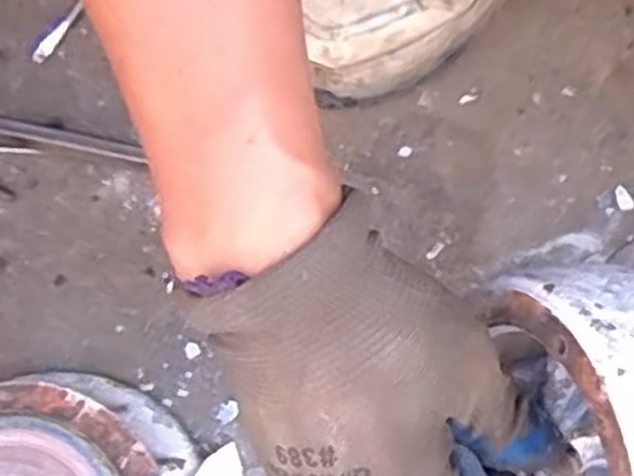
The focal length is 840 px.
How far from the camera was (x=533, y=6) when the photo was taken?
497 millimetres

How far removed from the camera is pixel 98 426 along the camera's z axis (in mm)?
367

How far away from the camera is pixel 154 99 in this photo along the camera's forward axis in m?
0.258

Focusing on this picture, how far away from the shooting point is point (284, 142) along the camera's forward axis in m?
0.250

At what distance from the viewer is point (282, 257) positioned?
24.6cm

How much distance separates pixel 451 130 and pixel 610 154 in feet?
0.288

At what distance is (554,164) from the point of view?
18.11 inches

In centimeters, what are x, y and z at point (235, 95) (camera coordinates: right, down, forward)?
(-2.2, -3.9, 24.7)

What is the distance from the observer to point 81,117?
1.595 ft

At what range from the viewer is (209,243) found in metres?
0.255

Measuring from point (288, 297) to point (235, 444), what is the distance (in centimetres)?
18.6

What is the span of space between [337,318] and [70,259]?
0.827 feet

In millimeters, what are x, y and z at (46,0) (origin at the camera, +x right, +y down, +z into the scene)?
(-155, -135, 517)

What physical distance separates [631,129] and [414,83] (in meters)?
0.121

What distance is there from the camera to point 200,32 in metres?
0.249

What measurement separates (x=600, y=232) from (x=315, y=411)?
0.257 m

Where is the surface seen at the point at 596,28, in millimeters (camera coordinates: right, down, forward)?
(160, -118, 488)
